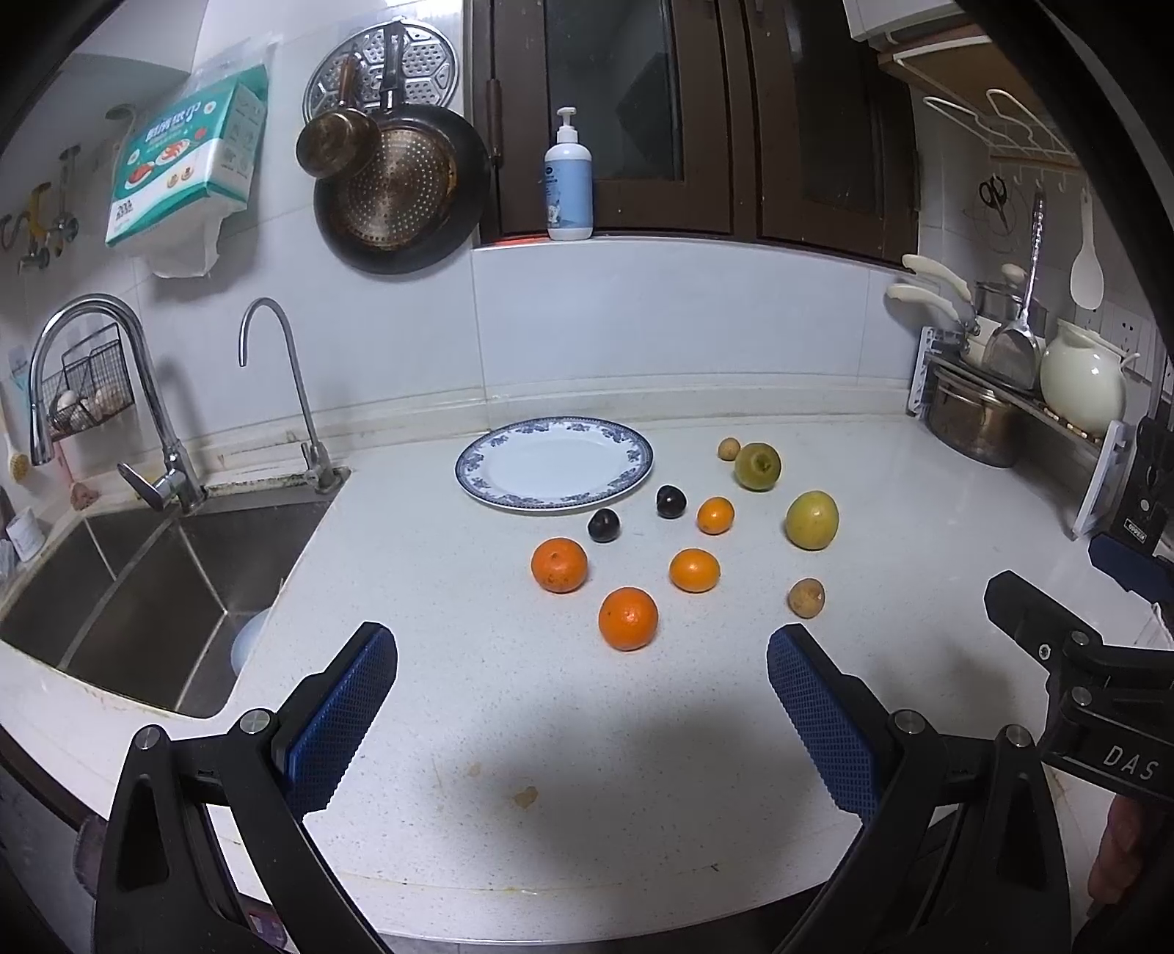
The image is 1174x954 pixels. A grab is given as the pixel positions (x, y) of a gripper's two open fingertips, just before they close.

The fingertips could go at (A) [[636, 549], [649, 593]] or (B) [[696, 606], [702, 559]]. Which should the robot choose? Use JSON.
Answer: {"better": "B", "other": "misses"}

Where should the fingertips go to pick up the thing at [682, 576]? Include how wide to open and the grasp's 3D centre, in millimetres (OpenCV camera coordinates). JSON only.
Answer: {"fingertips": [[645, 577], [741, 582]], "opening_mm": 74, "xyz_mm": [84, 62, 326]}

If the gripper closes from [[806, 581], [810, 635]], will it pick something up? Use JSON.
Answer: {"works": true}

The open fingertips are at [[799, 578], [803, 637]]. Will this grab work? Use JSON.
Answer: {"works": true}

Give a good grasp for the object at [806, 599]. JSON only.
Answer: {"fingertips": [[763, 593], [843, 619]]}

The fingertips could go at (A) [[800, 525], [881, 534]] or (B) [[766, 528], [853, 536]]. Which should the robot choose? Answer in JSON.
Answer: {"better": "B", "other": "finger_hits_object"}

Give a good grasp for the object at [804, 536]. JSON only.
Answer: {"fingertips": [[769, 526], [848, 531]]}

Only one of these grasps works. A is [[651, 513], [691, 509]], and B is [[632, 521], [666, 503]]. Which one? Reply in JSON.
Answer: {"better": "A", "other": "finger_hits_object"}

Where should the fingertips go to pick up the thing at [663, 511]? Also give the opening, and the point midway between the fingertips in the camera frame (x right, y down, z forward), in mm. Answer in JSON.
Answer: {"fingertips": [[648, 515], [692, 505]], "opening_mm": 46, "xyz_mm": [82, 12, 408]}

